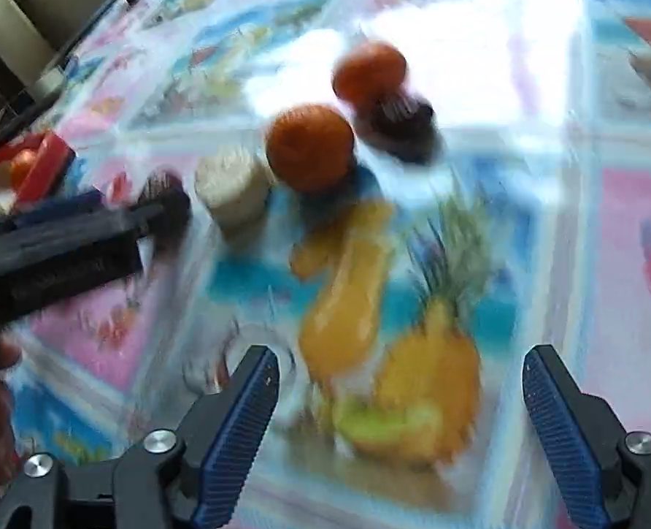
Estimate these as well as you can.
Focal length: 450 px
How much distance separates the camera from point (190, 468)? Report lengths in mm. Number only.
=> 73
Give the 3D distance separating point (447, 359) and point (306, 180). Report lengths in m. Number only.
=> 0.085
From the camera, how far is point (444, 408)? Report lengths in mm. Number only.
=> 124
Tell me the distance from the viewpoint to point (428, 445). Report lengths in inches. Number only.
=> 4.8
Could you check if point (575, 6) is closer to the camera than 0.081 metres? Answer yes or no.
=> no
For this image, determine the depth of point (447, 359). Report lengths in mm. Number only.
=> 131
